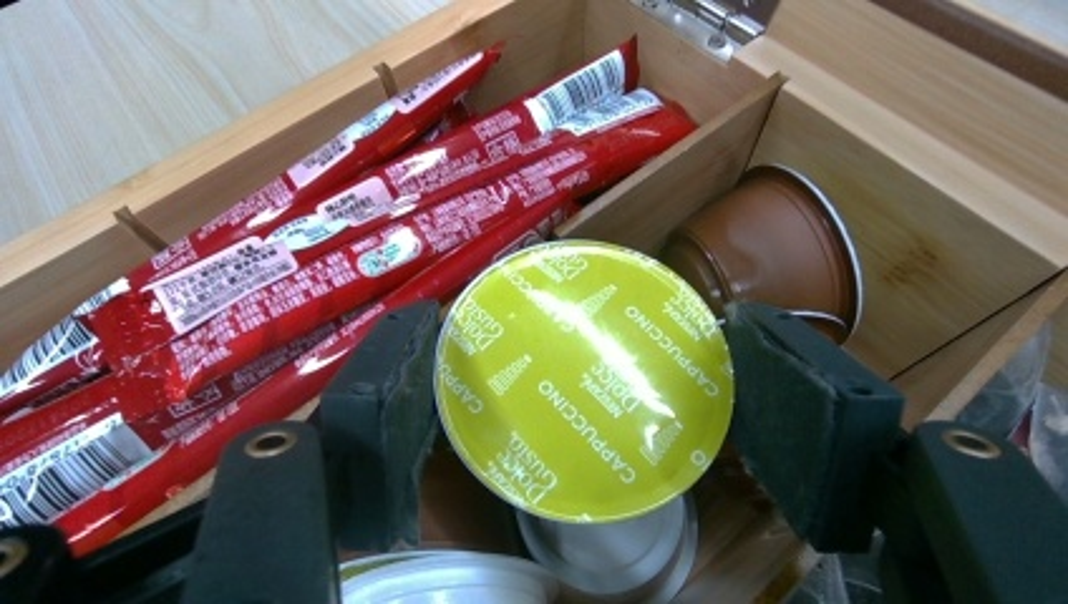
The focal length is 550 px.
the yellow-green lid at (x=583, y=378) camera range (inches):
3
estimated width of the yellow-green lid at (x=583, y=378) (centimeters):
4
